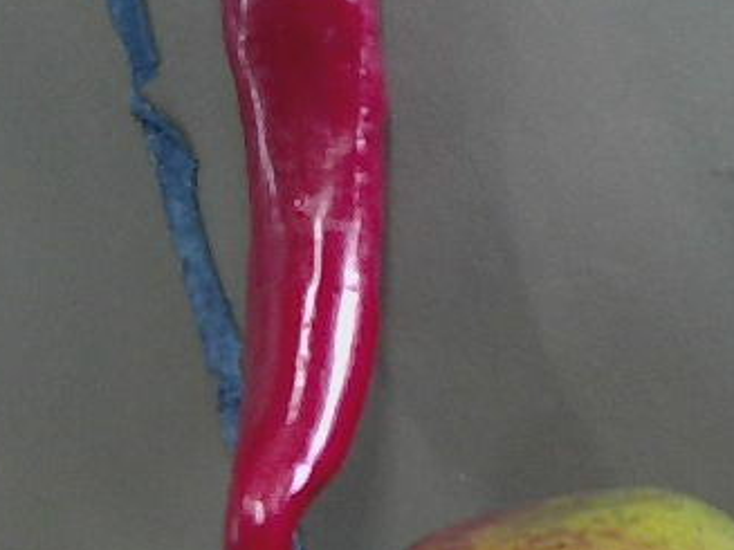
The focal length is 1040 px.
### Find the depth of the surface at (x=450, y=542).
About 16.0 cm from the camera.

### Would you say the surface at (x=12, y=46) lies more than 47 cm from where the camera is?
no

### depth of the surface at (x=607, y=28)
The surface at (x=607, y=28) sits about 20.5 cm away.

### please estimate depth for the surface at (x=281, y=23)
I'd say 19.6 cm.

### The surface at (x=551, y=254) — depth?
Close to 20.5 cm.

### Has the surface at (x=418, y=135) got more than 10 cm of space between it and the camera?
yes

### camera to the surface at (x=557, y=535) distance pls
I'd say 14.9 cm.

